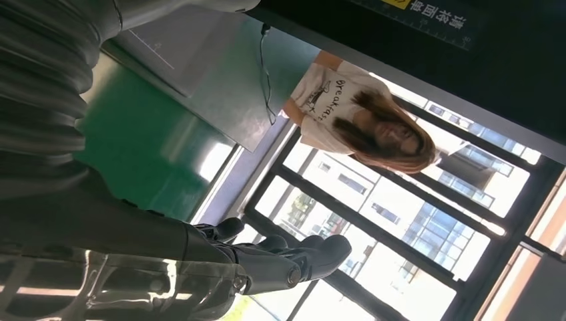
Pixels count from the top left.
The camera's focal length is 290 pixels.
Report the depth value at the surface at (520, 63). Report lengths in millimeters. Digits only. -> 259
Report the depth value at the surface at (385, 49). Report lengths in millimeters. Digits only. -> 295
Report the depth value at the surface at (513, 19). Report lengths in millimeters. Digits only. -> 266
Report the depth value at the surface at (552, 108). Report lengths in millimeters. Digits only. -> 248
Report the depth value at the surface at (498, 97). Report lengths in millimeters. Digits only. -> 261
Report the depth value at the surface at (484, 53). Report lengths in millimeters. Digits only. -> 269
